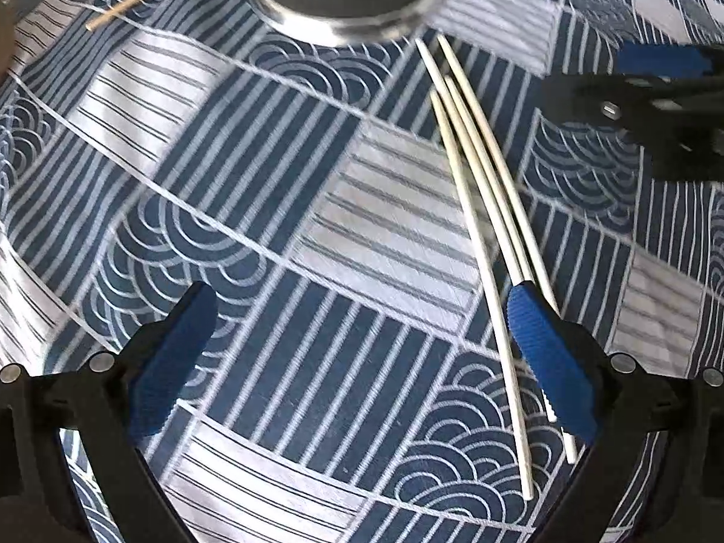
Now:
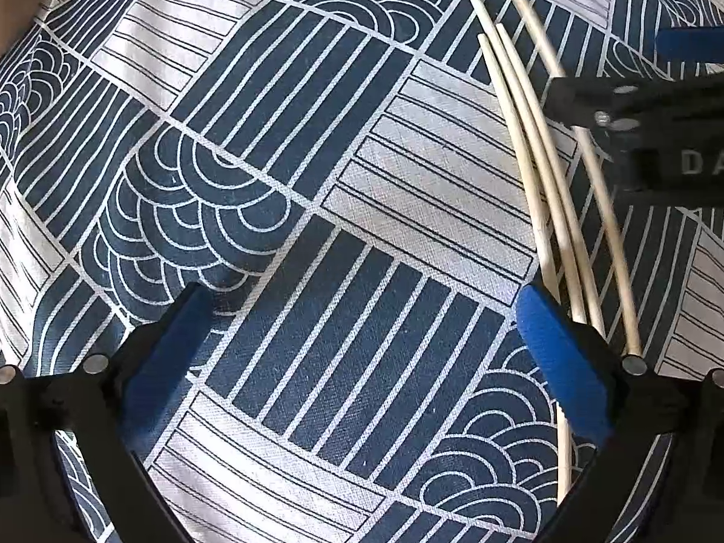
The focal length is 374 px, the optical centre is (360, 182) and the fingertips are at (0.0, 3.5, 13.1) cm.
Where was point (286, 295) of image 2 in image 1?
[266, 336]
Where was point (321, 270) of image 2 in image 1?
[295, 315]
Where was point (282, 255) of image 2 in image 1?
[260, 303]
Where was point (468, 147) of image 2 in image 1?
[416, 202]
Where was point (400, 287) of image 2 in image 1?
[362, 325]
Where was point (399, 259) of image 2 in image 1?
[359, 302]
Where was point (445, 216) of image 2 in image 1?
[397, 263]
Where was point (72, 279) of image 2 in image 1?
[74, 331]
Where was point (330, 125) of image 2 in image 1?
[294, 188]
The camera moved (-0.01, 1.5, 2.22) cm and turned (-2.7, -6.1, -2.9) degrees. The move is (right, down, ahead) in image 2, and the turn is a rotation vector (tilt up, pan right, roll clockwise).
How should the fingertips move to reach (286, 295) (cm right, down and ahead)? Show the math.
In image 1: (266, 336)
Lens distortion: too large to triangulate
Depth by eye: about 11.6 cm
Right of the camera: about -2.4 cm
Down from the camera: about 3.7 cm
From the fingertips = (right, down, depth) - fingertips = (-2.4, 3.7, 11.6) - (0.0, 3.5, 13.1) = (-2.4, 0.2, -1.5) cm
Between the fingers? maybe
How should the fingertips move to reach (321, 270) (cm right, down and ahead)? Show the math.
In image 1: (295, 315)
Lens distortion: too large to triangulate
Depth by eye: about 11.8 cm
Right of the camera = (x - centre x) * depth / focal length = (321 - 360) * 11.8 / 374 = -1.2 cm
Down from the camera = (y - centre y) * depth / focal length = (270 - 182) * 11.8 / 374 = 2.8 cm
From the fingertips = (right, down, depth) - fingertips = (-1.2, 2.8, 11.8) - (0.0, 3.5, 13.1) = (-1.2, -0.7, -1.3) cm
Between the fingers? yes
